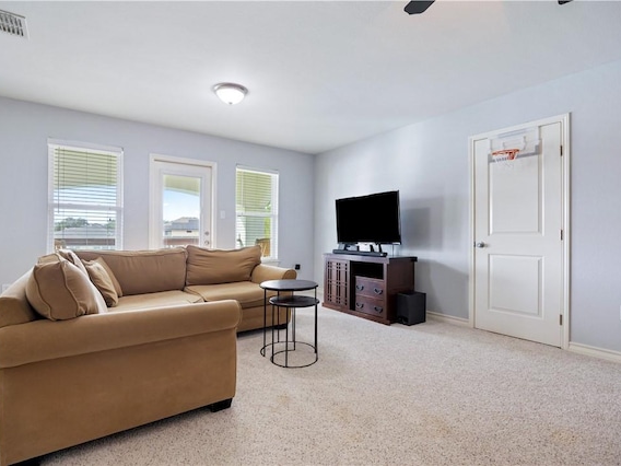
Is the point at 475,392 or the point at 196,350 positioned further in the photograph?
the point at 475,392

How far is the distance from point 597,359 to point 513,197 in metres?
1.55

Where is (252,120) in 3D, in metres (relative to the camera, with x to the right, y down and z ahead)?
(-0.75, -1.43, 4.17)

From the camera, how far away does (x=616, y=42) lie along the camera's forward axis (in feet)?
8.13

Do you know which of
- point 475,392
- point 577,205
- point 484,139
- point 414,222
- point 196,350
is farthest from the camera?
point 414,222

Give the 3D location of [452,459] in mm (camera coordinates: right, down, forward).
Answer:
(635, 1020, 1489)

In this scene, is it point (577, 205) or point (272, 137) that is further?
point (272, 137)

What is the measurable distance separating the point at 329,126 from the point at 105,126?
110 inches

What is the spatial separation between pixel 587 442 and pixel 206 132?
4.83 m

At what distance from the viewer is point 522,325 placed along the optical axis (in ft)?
10.7

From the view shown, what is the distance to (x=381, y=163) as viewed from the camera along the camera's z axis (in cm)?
468

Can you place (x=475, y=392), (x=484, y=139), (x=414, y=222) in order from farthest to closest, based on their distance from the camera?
1. (x=414, y=222)
2. (x=484, y=139)
3. (x=475, y=392)

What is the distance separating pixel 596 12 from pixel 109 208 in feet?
15.9

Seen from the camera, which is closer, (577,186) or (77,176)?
(577,186)

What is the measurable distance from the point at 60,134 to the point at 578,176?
5.29m

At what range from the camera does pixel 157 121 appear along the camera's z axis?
13.7 feet

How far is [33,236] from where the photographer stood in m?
3.52

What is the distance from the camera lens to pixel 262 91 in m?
3.31

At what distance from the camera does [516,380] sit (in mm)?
2330

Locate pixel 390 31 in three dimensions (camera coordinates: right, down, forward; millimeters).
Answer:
(568, -1434, 2342)

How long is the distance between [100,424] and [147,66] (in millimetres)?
2692

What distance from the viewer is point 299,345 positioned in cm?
298

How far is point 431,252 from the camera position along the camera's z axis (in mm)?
4059
